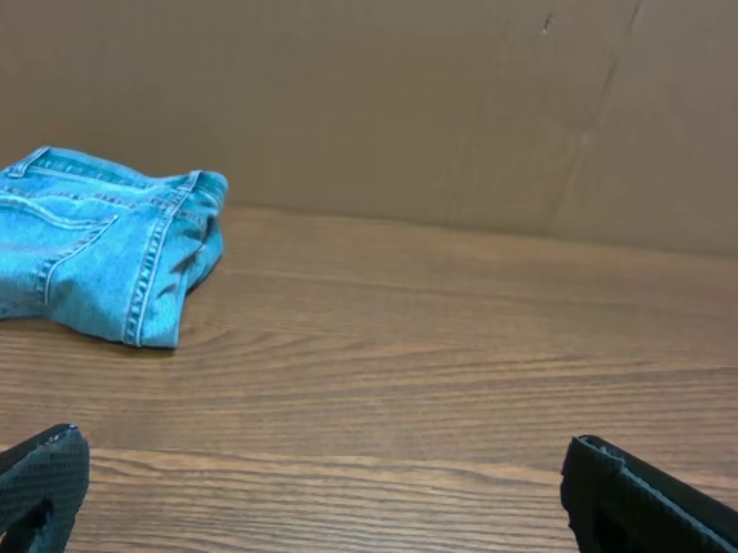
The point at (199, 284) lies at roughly 43.6 centimetres from the camera.
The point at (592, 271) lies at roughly 61.9 centimetres from the camera.
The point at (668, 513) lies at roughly 7.1 centimetres from the camera.
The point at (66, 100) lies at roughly 50.7 centimetres from the camera.
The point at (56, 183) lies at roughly 43.3 centimetres from the camera.
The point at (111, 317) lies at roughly 32.6 centimetres from the camera.
